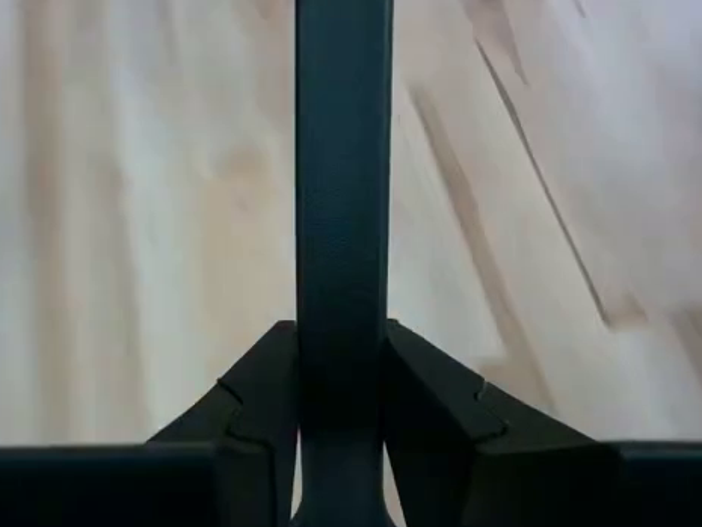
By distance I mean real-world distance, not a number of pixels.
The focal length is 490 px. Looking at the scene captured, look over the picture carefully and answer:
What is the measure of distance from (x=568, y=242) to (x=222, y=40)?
23.9cm

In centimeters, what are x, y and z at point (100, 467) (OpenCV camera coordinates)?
(-1.7, 1.4, 3.2)

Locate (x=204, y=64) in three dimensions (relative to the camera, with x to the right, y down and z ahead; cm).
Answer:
(-9.4, -12.8, 30.8)

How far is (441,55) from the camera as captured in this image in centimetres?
28.0

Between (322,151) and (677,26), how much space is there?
10.41 inches

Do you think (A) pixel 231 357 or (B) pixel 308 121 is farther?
(A) pixel 231 357

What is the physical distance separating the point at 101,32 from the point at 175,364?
0.250 metres

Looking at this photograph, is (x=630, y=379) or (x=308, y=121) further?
(x=630, y=379)

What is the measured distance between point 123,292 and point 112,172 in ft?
0.264

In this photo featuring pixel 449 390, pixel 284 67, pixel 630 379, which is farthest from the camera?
pixel 284 67

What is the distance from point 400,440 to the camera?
0.087 meters

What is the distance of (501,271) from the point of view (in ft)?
0.782

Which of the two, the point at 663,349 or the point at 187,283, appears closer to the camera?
the point at 663,349

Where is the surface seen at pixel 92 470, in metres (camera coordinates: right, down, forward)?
(-0.018, 0.014, 0.032)

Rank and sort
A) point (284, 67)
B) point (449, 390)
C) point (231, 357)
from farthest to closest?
point (284, 67), point (231, 357), point (449, 390)

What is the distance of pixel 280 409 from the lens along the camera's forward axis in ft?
0.228

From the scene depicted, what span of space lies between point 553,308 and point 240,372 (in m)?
0.187

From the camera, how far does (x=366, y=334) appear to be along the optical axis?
3.40 inches

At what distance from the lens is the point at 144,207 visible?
0.927 ft

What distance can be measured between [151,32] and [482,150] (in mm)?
237

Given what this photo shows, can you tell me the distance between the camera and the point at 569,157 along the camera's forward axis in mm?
250

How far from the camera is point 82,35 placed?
33.7 centimetres

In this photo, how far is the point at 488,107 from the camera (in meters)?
0.266
